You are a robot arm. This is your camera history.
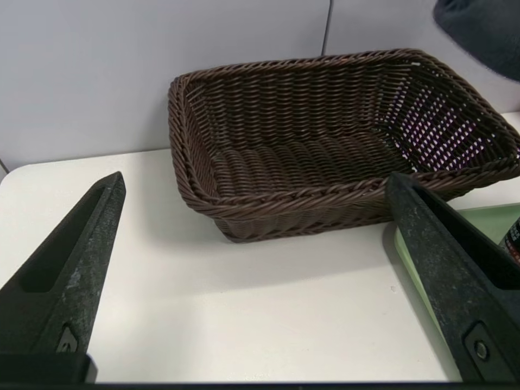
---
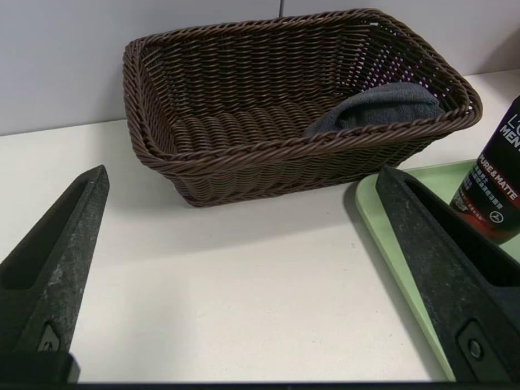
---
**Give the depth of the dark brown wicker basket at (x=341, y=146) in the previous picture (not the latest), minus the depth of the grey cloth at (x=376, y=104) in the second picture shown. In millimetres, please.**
111

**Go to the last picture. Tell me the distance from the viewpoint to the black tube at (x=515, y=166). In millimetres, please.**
253

